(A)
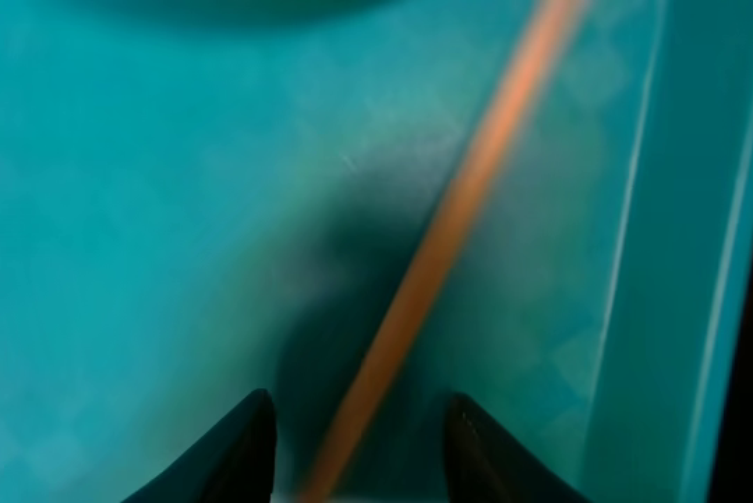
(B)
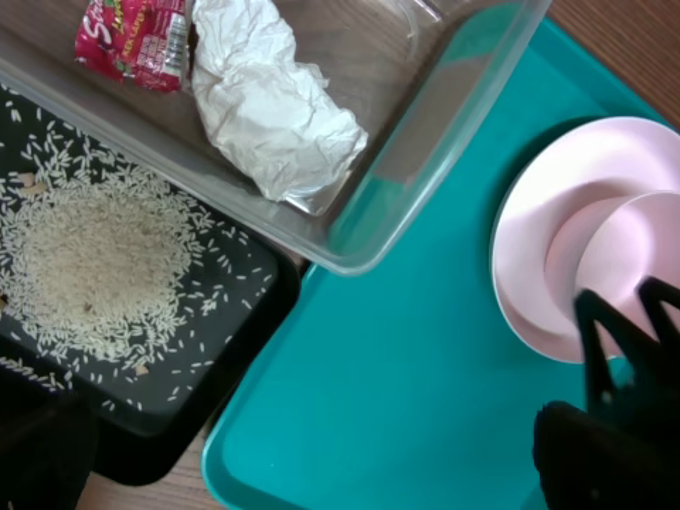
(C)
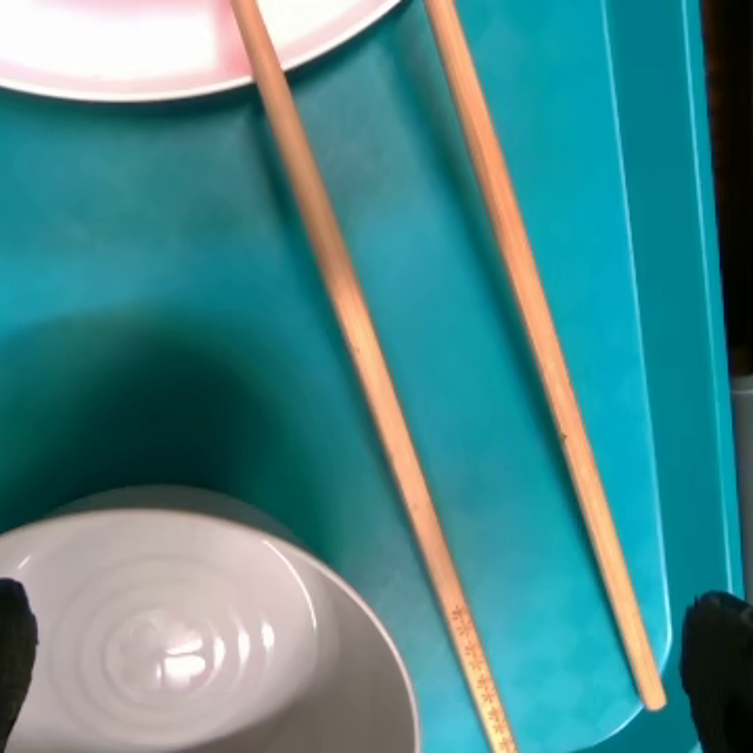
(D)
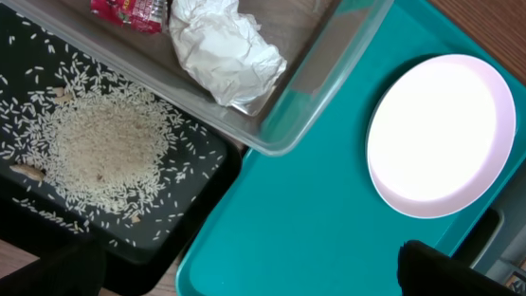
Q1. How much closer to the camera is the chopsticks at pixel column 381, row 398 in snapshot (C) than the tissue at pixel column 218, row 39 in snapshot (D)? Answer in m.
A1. 0.088 m

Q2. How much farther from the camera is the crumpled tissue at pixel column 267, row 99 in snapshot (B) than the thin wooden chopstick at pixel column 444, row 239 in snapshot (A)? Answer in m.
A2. 0.150 m

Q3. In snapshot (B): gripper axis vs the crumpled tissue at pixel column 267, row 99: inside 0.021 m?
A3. No

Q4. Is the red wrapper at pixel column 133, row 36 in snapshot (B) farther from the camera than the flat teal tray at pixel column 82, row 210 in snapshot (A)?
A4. Yes

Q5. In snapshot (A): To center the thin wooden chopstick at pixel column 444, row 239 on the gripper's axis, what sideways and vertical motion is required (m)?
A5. Right: 0.019 m / up: 0.032 m

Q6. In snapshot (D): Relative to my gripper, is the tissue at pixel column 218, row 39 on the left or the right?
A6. Left

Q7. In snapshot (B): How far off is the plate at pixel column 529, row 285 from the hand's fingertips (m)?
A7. About 0.304 m

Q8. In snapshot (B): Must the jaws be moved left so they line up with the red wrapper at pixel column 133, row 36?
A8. Yes

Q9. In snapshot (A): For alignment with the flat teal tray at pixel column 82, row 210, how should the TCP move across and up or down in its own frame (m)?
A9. Left: 0.064 m / up: 0.036 m

